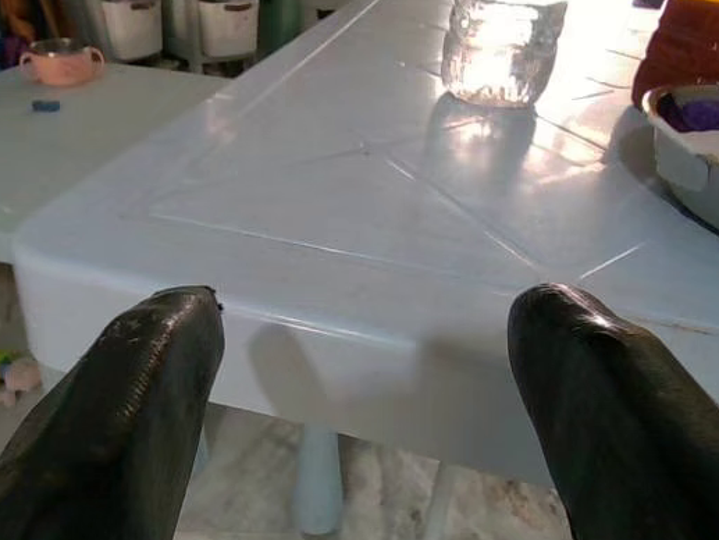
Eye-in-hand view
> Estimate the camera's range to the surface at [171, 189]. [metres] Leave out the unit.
0.202
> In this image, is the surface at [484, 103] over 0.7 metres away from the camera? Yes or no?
no
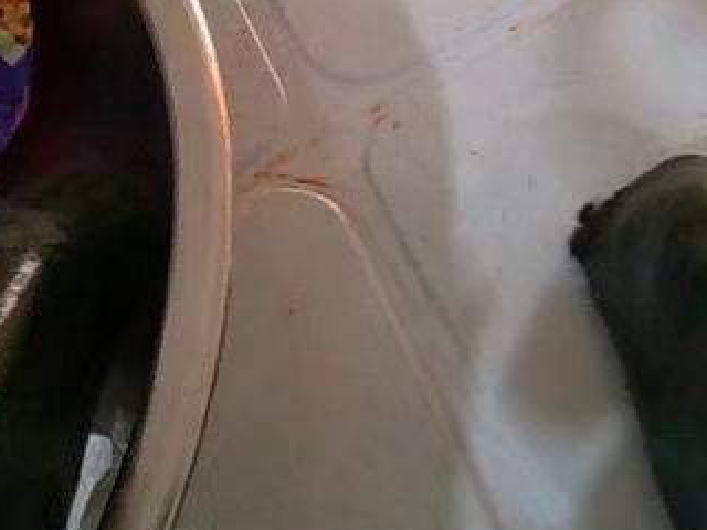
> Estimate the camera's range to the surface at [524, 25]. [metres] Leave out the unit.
0.116
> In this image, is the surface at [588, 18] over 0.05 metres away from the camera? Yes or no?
yes
